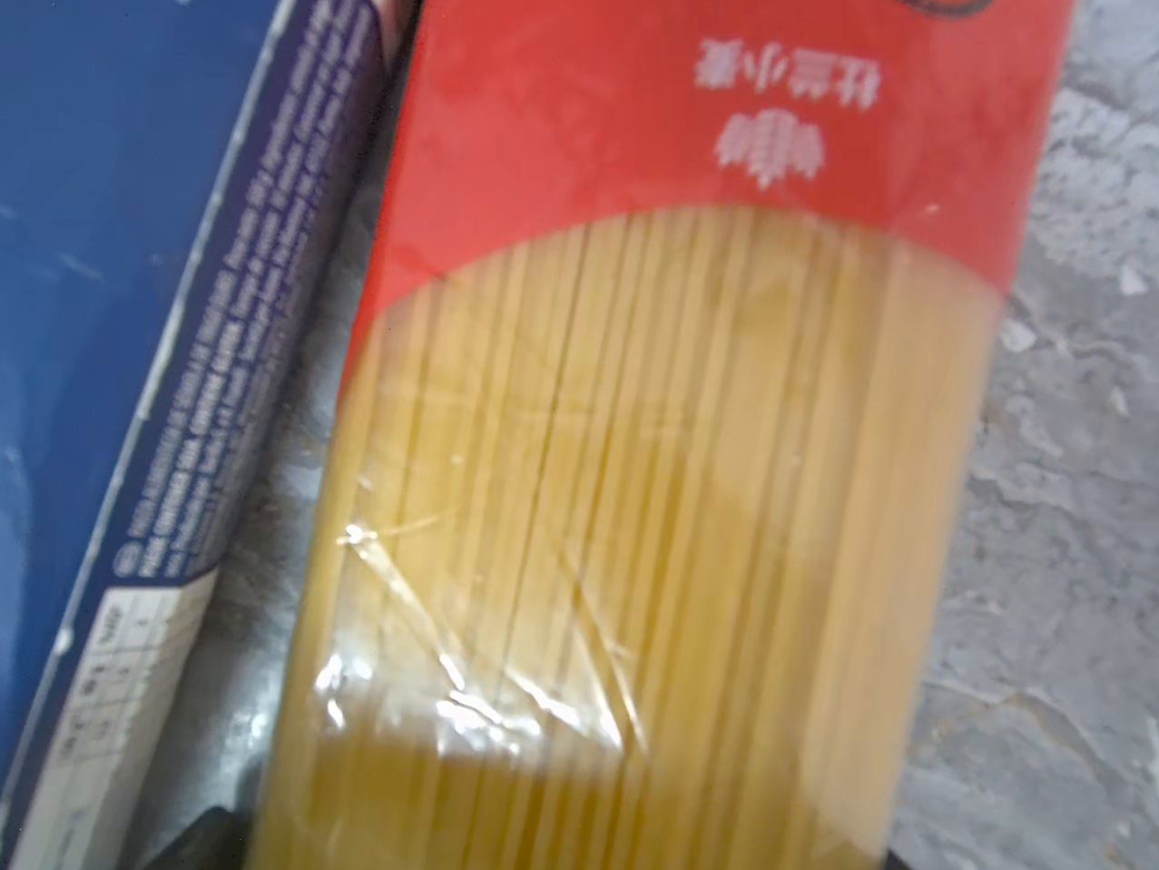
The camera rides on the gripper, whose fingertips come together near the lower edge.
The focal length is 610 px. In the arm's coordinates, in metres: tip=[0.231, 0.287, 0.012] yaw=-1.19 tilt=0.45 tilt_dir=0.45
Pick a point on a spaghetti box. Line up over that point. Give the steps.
Spaghetti box: pixel (16, 171)
Spot straight below the gripper: (502, 839)
Offset right in the picture ≈ -0.043 m
Offset up in the picture ≈ 0.079 m
Picture right, in the arm's axes = (cos(yaw), sin(yaw)) = (cos(-1.19), sin(-1.19)) = (0.372, -0.928)
Picture up, in the arm's axes = (-sin(yaw), cos(yaw)) = (0.928, 0.372)
Move = offset right × picture right + offset up × picture up = -0.043 × (0.372, -0.928) + 0.079 × (0.928, 0.372) = (0.057, 0.069) m
New position = tip + move = (0.231, 0.287) + (0.057, 0.069) = (0.288, 0.356) m
Distance to move = √(0.057² + 0.069²) = 0.089 m
Lined up before moving (within 0.02 m)? 0.089 ≥ 0.02, so no
